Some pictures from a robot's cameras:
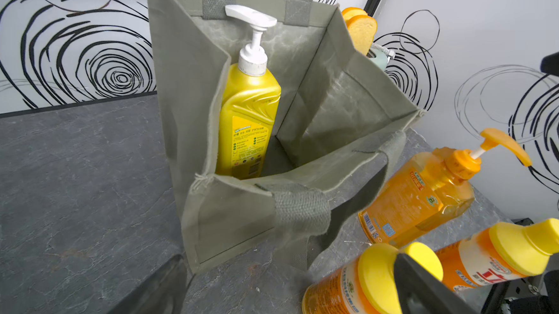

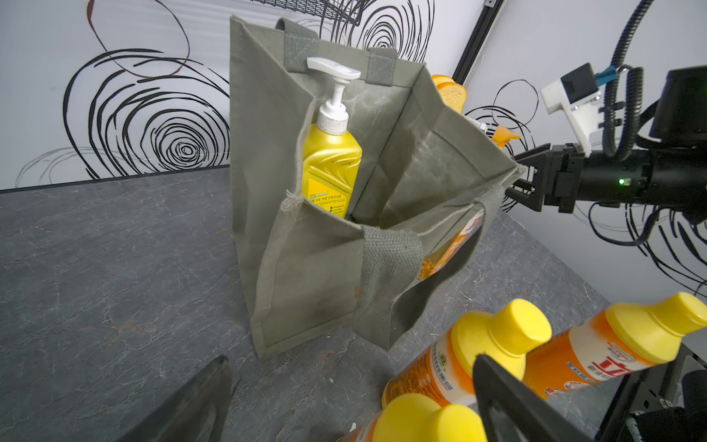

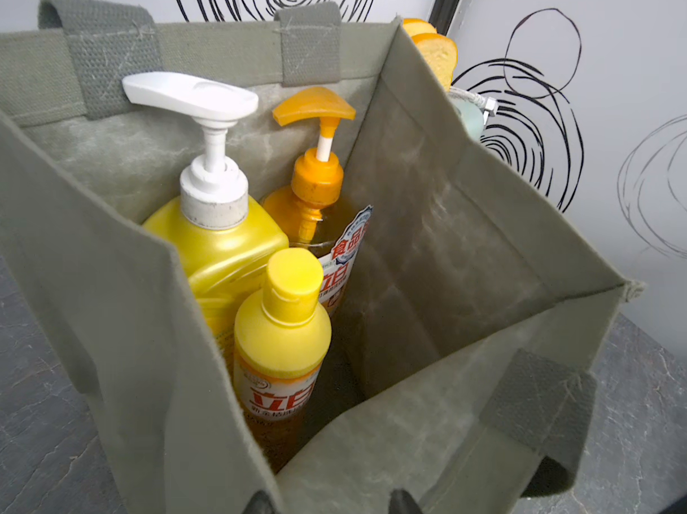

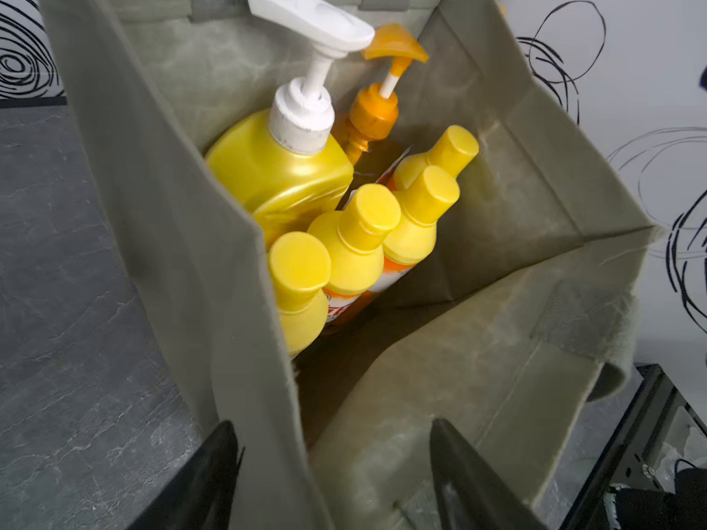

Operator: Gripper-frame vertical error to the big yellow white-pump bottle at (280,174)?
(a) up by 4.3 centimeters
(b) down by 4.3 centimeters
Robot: (a)
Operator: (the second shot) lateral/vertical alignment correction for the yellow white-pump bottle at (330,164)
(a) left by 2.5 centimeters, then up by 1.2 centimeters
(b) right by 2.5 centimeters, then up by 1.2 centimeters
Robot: (a)
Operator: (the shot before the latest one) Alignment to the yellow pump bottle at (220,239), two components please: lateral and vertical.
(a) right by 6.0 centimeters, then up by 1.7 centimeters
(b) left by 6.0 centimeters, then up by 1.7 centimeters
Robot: (b)
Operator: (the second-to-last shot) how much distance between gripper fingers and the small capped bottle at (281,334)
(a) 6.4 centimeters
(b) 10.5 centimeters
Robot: (b)
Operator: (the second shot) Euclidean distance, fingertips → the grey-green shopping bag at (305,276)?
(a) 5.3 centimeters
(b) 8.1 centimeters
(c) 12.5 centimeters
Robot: (c)
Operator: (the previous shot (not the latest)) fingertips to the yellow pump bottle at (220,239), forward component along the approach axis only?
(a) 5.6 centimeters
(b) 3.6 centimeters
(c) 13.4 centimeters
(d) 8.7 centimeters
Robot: (c)
